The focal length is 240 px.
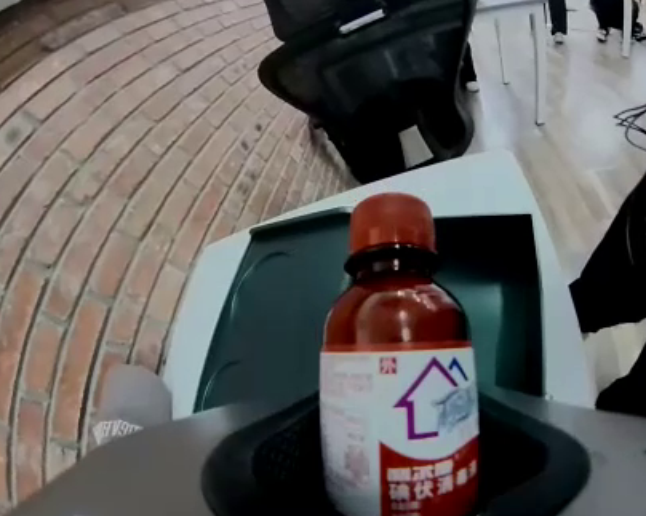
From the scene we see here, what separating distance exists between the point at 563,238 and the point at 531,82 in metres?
1.471

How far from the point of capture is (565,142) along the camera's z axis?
0.787 metres

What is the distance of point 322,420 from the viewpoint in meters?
0.087

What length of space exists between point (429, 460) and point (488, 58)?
291.1 centimetres

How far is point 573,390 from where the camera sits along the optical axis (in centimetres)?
9.2

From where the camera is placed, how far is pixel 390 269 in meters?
0.093

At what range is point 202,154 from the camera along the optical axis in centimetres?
59.9

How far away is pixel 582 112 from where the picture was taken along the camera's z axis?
30.63 inches

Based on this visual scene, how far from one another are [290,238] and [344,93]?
504 mm

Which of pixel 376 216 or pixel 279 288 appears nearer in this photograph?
pixel 376 216

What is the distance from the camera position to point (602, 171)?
61.0cm

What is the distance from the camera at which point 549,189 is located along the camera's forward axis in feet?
2.479

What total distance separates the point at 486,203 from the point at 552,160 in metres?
1.201

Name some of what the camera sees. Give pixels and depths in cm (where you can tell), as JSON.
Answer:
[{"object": "small bottle", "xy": [398, 392], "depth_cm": 6.9}, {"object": "dark green box", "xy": [275, 320], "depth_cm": 20.1}, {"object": "black office chair", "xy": [371, 32]}, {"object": "white tabletop", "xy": [562, 336], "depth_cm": 11.2}]

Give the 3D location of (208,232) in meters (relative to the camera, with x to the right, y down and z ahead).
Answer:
(-0.275, -0.061, 0.587)

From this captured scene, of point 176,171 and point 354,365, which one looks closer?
point 354,365

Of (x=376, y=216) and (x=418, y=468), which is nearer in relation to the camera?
(x=418, y=468)

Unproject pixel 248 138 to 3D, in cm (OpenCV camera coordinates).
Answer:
(-24.5, -37.0, 73.7)
